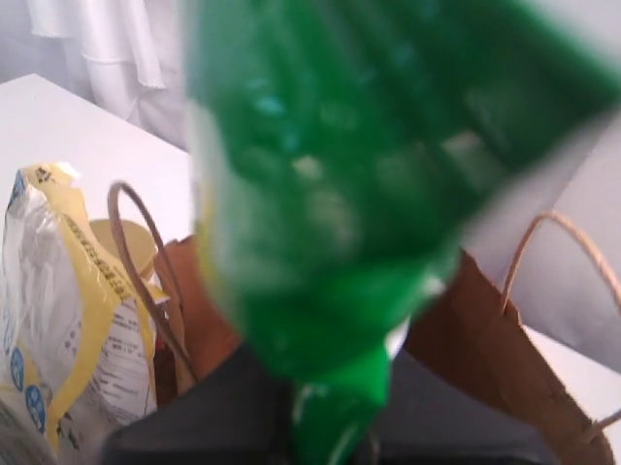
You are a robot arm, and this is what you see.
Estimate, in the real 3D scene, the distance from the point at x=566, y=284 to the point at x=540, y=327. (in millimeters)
Close to 73 mm.
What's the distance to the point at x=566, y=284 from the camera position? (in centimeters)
I'd estimate 62.6 cm.
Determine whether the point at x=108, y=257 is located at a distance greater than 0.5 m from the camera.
Nope.
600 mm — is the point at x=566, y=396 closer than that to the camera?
Yep.
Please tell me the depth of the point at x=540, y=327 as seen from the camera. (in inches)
About 25.9 in from the camera.
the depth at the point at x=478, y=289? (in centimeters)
Roughly 29.0 cm.
